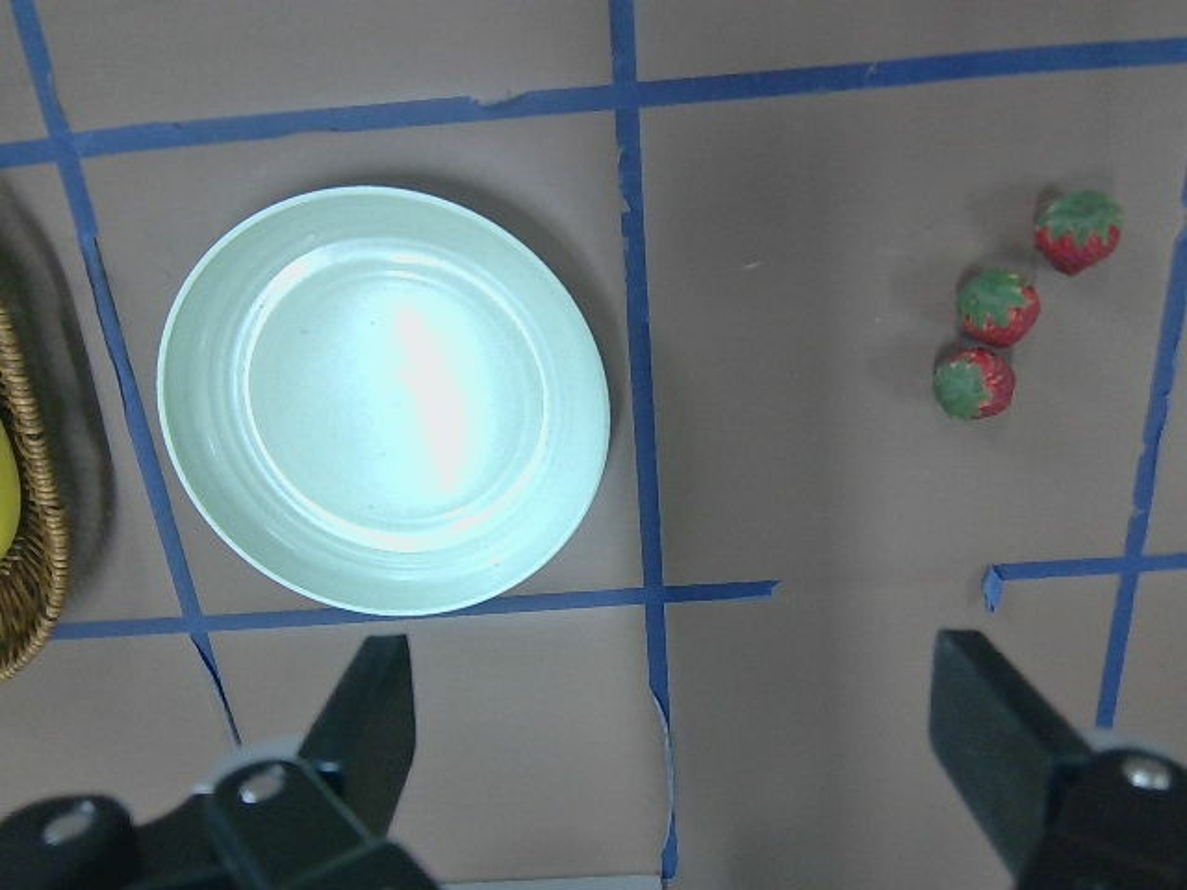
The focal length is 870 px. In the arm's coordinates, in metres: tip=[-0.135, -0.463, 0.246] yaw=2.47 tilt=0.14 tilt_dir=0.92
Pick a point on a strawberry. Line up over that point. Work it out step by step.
Strawberry: pixel (1078, 230)
Going straight down, the gripper lands at: (642, 341)
Offset right in the picture ≈ 0.174 m
Offset up in the picture ≈ 0.048 m
Picture right, in the arm's axes = (cos(yaw), sin(yaw)) = (cos(2.47), sin(2.47)) = (-0.783, 0.622)
Picture up, in the arm's axes = (-sin(yaw), cos(yaw)) = (-0.622, -0.783)
Move = offset right × picture right + offset up × picture up = 0.174 × (-0.783, 0.622) + 0.048 × (-0.622, -0.783) = (-0.166, 0.071) m
Goal = tip + move = (-0.135, -0.463) + (-0.166, 0.071) = (-0.301, -0.392) m
Length of the move = √((-0.166)² + 0.071²) = 0.181 m
Lined up before moving (within 0.02 m)? 0.181 ≥ 0.02, so no
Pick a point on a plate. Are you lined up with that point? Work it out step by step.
Plate: pixel (384, 403)
Going straight down, the gripper lands at: (642, 341)
Offset right in the picture ≈ -0.118 m
Offset up in the picture ≈ -0.026 m
Picture right, in the arm's axes = (cos(yaw), sin(yaw)) = (cos(2.47), sin(2.47)) = (-0.783, 0.622)
Picture up, in the arm's axes = (-sin(yaw), cos(yaw)) = (-0.622, -0.783)
Move = offset right × picture right + offset up × picture up = -0.118 × (-0.783, 0.622) + (-0.026) × (-0.622, -0.783) = (0.109, -0.053) m
Goal = tip + move = (-0.135, -0.463) + (0.109, -0.053) = (-0.026, -0.516) m
Length of the move = √(0.109² + (-0.053)²) = 0.121 m
Lined up (within 0.02 m)? 0.121 ≥ 0.02, so no
